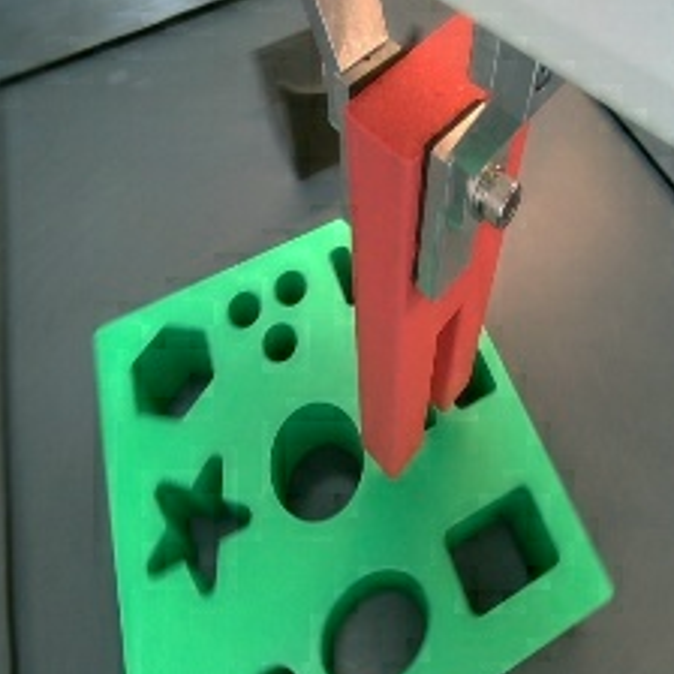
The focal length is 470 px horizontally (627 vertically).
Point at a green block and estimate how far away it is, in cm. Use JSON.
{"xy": [224, 392], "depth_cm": 28.1}
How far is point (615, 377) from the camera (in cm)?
33.3
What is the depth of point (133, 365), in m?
0.292
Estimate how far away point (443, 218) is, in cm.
11.9
